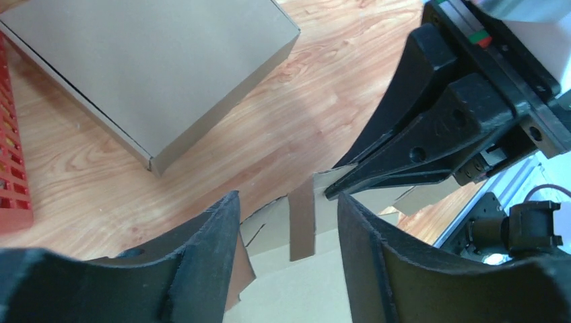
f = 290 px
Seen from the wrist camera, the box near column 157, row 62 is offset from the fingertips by 139 mm to the left.
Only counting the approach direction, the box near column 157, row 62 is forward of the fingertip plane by 194 mm.
